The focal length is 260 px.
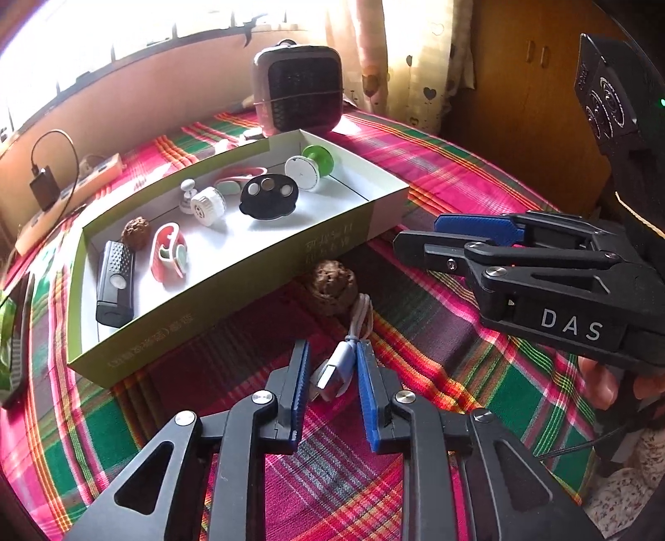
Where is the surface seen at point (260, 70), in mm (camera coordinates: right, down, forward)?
(-84, -248, 215)

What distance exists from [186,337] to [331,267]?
0.295 feet

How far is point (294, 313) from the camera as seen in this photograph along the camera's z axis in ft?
0.473

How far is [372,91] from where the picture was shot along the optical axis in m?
0.416

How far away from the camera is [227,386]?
0.116 meters

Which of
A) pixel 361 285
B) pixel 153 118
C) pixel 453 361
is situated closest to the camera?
pixel 453 361

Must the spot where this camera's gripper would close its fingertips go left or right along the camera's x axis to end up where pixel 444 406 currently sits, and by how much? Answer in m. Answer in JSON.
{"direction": "right", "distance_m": 0.057}

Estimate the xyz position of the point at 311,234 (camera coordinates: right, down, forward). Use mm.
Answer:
(-11, -26, 136)

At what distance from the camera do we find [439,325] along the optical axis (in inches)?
5.58

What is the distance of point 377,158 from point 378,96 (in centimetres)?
28.9

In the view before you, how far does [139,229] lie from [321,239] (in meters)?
0.148

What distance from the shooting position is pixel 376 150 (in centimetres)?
28.9

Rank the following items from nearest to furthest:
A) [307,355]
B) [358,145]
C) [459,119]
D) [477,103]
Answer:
[307,355] → [358,145] → [477,103] → [459,119]

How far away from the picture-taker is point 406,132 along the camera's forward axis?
1.161 ft

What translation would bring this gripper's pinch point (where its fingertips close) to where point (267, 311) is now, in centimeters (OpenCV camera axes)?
(-3.7, -1.8, 1.4)

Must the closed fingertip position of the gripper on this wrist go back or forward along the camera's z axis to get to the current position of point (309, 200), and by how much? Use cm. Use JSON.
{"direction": "forward", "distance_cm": 7.8}

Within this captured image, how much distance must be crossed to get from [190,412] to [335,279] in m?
0.092

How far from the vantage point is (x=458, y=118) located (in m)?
0.768

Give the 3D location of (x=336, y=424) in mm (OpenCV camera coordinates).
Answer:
(2, 66, 107)

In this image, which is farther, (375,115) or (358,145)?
(375,115)

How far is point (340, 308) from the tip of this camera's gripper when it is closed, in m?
0.022

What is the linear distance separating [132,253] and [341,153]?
0.634 feet

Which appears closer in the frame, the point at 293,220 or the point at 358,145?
the point at 293,220

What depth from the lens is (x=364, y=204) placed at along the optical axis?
14.8cm

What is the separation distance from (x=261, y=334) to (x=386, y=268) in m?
0.090

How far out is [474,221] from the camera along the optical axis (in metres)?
0.134

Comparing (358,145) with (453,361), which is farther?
(358,145)
